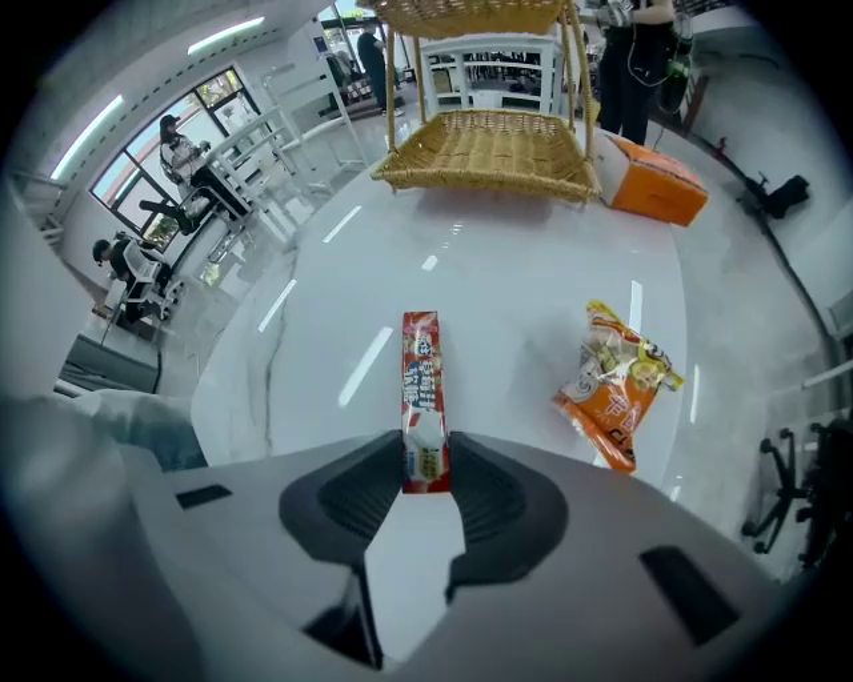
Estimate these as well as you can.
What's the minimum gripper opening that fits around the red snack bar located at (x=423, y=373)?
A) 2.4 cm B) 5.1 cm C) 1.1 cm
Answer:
A
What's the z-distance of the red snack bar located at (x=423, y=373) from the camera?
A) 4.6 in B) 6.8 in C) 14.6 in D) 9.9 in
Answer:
A
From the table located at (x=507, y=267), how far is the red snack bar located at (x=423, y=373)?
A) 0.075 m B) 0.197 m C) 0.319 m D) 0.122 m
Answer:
D
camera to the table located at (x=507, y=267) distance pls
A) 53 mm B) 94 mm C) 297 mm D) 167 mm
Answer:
D
